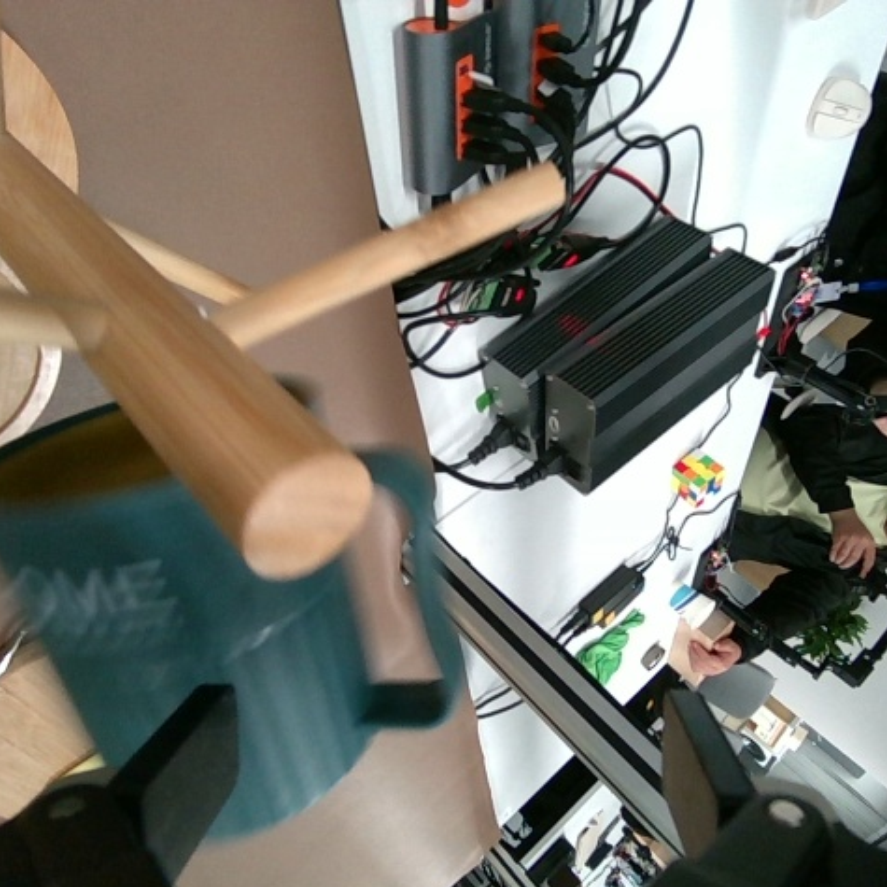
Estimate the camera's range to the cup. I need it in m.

0.142

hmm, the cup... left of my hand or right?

left

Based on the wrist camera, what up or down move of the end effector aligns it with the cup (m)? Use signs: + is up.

0.034

